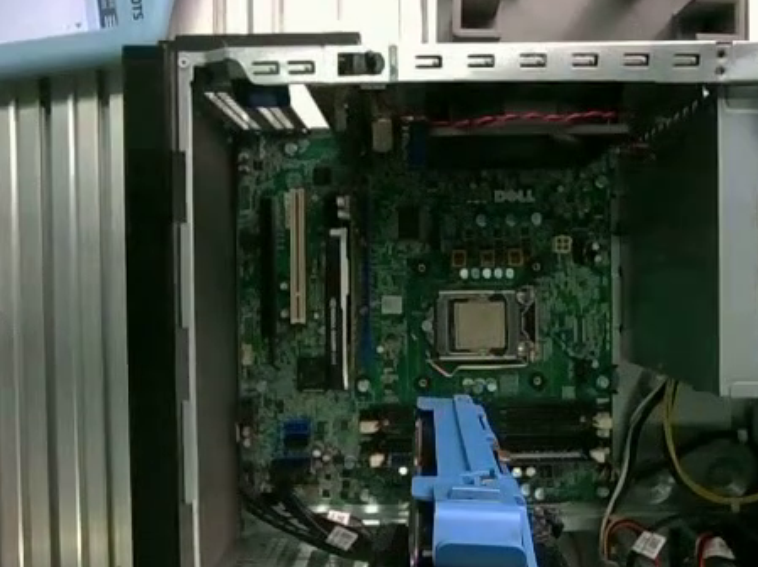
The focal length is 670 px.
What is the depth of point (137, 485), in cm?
27.9
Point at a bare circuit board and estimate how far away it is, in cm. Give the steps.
Pixel: (400, 279)
Edges: (240, 320), (610, 320)
Size in pixels = 610 - 240 = 370 px
True size: about 24.2 cm
Distance from the camera = focal length * true size / size in pixels = 670 * 24.2 / 370 = 43.8 cm
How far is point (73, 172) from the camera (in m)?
0.452
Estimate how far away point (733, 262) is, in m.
0.297
